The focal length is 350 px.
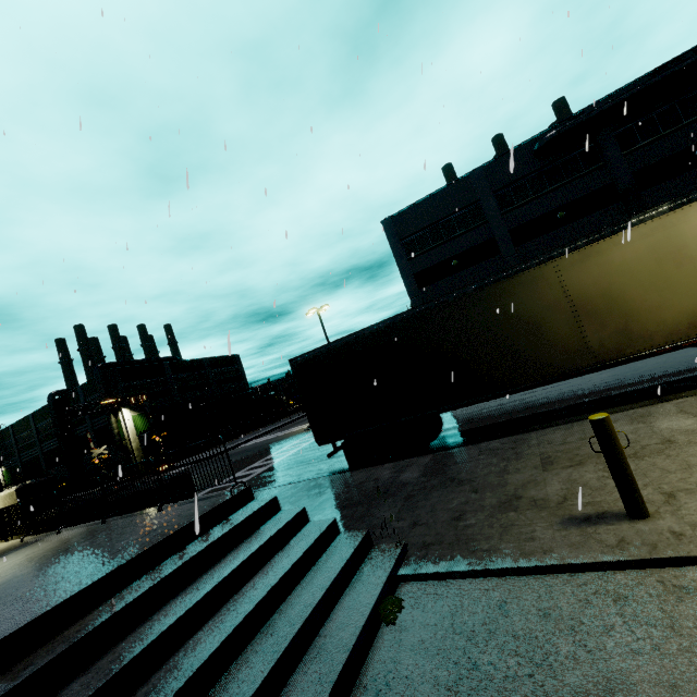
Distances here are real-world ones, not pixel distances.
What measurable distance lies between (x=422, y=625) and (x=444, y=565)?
0.83 m

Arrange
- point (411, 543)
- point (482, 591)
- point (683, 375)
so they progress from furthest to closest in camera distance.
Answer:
1. point (683, 375)
2. point (411, 543)
3. point (482, 591)

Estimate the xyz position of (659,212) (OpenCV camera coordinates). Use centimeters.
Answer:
(620, -270, 695)

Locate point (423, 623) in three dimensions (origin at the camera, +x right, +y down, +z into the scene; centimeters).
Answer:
(78, 289, 366)

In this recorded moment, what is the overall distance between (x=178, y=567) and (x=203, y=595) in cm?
56

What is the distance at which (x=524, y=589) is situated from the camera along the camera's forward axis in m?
3.63

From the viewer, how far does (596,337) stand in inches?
297

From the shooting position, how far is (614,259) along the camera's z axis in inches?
288

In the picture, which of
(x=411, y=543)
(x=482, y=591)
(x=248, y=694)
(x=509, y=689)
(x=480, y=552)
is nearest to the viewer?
(x=509, y=689)

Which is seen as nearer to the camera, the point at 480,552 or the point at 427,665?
the point at 427,665

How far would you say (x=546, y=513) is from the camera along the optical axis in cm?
468

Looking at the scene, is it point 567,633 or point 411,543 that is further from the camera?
point 411,543

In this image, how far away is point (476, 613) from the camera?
3541mm

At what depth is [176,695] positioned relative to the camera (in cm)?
286

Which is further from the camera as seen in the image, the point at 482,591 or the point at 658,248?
the point at 658,248

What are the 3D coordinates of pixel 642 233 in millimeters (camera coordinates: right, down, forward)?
(5978, -2340, 7098)

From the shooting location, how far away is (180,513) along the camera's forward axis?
5.80 metres

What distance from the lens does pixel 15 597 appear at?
4293 mm

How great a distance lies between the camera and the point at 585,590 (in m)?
3.35

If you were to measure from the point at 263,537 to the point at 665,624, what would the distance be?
14.2 ft

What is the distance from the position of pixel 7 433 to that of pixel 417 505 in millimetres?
85522

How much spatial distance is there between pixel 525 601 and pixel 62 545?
26.3 ft

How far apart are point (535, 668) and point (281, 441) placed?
26283 mm
